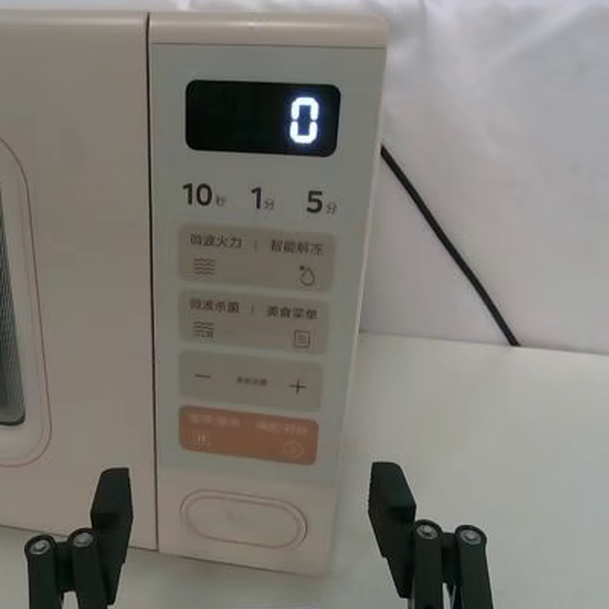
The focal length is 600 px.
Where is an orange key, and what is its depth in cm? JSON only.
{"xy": [252, 438], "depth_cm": 24.9}
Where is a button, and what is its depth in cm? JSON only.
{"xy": [243, 521], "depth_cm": 26.7}
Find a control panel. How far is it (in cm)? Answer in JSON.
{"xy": [258, 281], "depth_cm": 22.3}
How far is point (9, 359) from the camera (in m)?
0.261
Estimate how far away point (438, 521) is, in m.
0.327
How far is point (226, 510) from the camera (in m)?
0.266
